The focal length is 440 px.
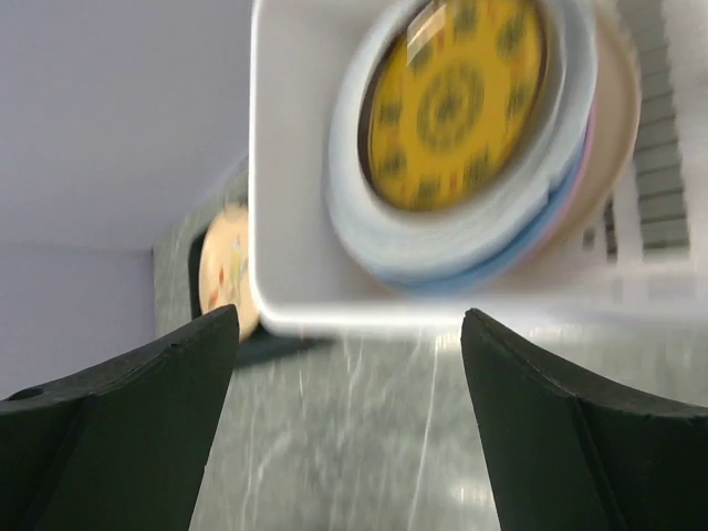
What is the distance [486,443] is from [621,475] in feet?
0.22

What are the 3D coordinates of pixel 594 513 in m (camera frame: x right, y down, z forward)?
(0.036, 0.039, 0.067)

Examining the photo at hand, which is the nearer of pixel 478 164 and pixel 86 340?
pixel 478 164

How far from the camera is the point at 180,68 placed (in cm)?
46.8

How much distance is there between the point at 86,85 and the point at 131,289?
0.58 meters

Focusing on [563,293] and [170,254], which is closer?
[563,293]

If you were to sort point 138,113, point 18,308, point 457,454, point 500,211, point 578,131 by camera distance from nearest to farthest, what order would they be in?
1. point 578,131
2. point 500,211
3. point 457,454
4. point 138,113
5. point 18,308

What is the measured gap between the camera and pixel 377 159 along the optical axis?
315 mm

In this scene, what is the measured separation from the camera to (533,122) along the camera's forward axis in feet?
0.73

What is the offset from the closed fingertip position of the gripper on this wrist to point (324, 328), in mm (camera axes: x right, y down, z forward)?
(-17, 20, 107)

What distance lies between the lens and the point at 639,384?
281 millimetres

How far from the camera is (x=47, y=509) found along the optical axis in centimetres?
6.5

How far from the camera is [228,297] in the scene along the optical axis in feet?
2.19

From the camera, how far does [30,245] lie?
84.0 centimetres

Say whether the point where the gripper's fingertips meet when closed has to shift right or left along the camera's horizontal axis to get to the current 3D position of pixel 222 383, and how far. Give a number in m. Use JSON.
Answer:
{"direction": "left", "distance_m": 0.038}

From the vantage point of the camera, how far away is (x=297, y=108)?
1.138 ft

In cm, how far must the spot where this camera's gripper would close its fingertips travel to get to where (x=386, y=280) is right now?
15.1

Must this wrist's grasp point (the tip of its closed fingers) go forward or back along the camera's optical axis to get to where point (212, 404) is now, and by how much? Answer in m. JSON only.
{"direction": "back", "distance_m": 0.024}

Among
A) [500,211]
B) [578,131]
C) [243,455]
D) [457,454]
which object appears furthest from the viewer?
[243,455]

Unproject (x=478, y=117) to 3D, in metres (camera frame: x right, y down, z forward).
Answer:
(0.067, -0.085, 0.252)

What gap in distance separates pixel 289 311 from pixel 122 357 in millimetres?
187

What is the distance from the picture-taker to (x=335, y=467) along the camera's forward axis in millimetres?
485

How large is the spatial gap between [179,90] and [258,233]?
11.56 inches

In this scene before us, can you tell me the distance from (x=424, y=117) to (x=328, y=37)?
0.13m

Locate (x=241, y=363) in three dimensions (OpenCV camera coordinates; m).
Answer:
(-0.176, 0.146, 0.633)

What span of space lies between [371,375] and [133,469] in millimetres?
384

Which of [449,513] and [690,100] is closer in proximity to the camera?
[690,100]
